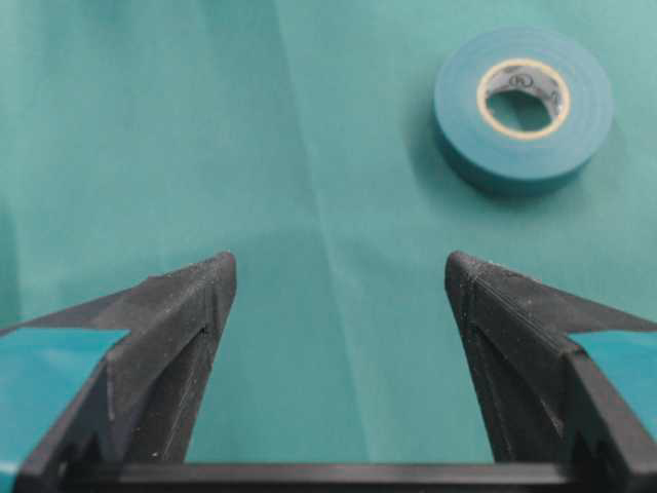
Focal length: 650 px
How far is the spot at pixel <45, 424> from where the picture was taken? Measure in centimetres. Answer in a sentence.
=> I'd say 9.0 cm.
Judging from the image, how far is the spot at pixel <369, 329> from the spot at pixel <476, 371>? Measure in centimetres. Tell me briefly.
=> Estimated: 11.0 cm.
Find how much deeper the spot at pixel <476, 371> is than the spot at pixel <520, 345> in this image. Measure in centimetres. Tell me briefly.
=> Just about 2.7 cm.
